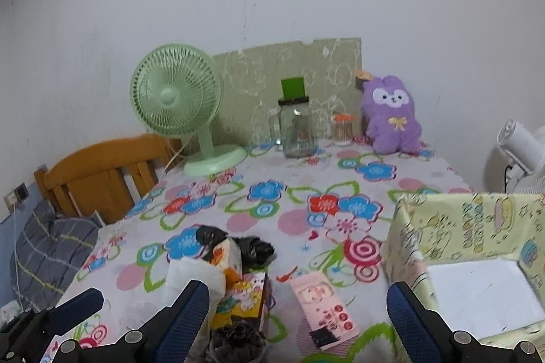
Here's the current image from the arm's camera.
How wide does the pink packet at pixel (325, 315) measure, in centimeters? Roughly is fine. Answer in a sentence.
The span of the pink packet at pixel (325, 315) from edge to edge is 4 centimeters.
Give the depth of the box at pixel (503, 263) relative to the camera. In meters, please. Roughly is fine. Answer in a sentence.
Looking through the camera, the box at pixel (503, 263) is about 0.23 meters away.
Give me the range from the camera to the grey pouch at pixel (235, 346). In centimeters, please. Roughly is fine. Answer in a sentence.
From the lens, the grey pouch at pixel (235, 346) is about 17 centimeters away.
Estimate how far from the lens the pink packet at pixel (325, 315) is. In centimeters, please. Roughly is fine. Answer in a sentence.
From the viewpoint of this photo, the pink packet at pixel (325, 315) is 23 centimeters away.
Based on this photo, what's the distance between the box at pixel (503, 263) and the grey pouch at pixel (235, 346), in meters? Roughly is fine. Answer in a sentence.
distance from the box at pixel (503, 263) to the grey pouch at pixel (235, 346) is roughly 0.30 meters
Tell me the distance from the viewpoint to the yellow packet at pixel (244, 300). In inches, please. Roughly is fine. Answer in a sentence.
The camera is separated from the yellow packet at pixel (244, 300) by 9 inches.
